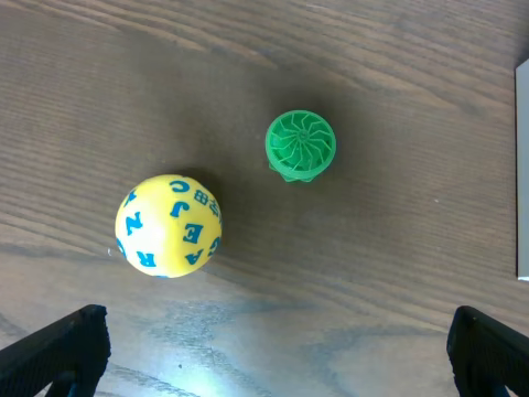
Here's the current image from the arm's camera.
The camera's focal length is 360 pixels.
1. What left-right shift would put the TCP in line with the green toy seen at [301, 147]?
2.0 centimeters to the right
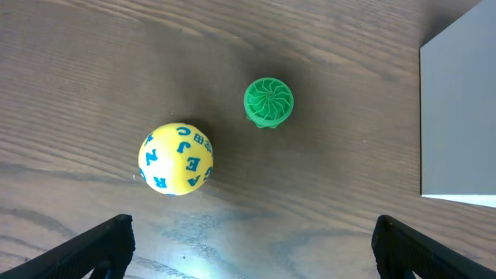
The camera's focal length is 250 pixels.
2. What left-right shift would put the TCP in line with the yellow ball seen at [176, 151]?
5.9 centimeters to the left
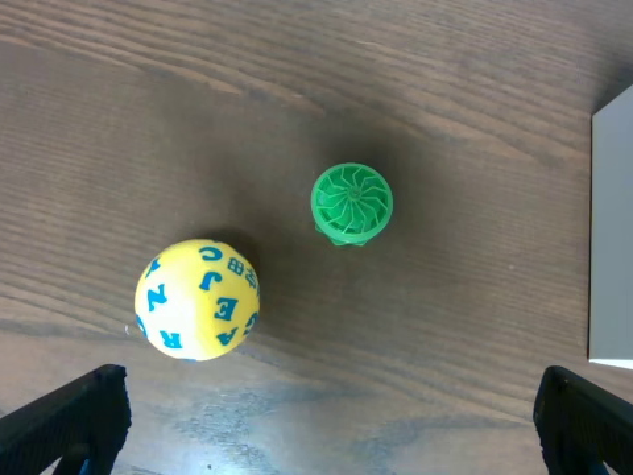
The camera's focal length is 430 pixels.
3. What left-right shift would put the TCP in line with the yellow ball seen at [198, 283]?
6.2 centimeters to the left
